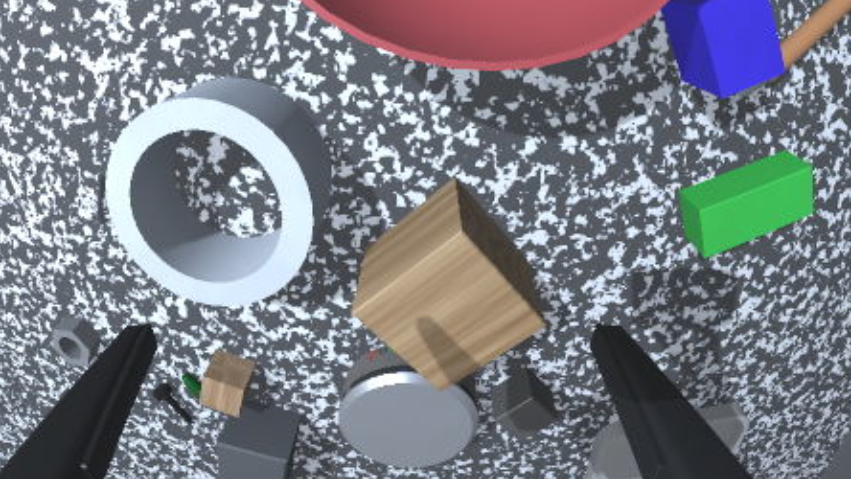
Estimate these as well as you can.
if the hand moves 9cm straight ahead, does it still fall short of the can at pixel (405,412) yes
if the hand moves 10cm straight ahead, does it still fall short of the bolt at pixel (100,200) yes
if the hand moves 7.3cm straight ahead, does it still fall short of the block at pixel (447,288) yes
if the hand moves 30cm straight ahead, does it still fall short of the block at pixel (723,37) no
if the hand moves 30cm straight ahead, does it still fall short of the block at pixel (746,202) no
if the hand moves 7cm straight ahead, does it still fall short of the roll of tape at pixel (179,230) yes
